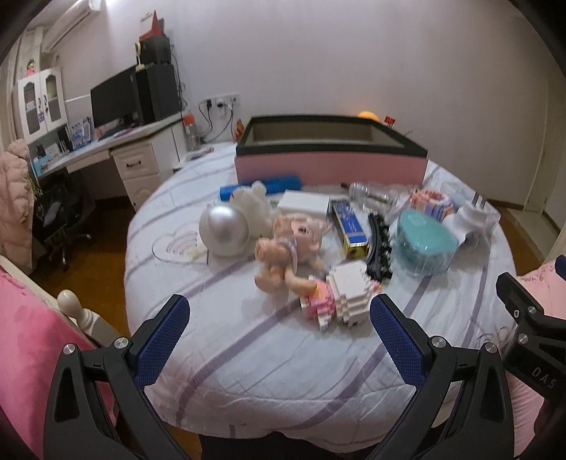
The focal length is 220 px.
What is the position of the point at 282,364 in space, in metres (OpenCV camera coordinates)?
(0.002, 0.066, 0.096)

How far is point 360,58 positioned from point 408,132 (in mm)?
515

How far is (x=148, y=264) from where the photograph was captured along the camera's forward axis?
6.05 inches

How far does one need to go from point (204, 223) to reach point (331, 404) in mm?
137

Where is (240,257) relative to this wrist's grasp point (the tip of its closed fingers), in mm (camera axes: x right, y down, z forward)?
(-28, -17, 26)

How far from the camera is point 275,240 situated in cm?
12.4

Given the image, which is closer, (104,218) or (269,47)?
(269,47)

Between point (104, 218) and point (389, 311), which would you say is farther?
point (104, 218)

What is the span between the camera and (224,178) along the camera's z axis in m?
0.264

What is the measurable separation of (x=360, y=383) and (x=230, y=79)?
4.299ft

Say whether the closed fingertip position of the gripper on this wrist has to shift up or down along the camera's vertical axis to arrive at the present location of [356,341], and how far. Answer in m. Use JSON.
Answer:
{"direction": "down", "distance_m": 0.023}

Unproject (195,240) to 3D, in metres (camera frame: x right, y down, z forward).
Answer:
(-0.069, 0.005, 0.172)

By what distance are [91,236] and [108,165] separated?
1.915ft

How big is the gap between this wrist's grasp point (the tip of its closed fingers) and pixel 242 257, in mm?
41

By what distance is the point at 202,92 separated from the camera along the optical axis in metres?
1.006

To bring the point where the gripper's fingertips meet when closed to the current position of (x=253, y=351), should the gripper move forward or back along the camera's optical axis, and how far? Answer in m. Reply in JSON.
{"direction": "back", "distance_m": 0.028}

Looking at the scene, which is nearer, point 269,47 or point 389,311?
point 389,311

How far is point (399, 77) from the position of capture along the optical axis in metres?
0.825

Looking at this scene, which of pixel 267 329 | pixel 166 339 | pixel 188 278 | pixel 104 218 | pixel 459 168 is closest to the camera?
pixel 166 339

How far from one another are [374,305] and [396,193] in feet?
0.550

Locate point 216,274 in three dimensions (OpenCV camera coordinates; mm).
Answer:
(-43, 28, 145)

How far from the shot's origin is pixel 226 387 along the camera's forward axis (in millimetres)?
88

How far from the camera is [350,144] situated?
0.719ft

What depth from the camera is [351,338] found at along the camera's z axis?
0.104 metres

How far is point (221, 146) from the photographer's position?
1132 millimetres

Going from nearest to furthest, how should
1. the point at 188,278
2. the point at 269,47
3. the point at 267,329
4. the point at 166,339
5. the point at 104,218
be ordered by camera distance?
the point at 166,339
the point at 267,329
the point at 188,278
the point at 269,47
the point at 104,218

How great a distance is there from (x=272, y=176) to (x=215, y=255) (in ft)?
0.393
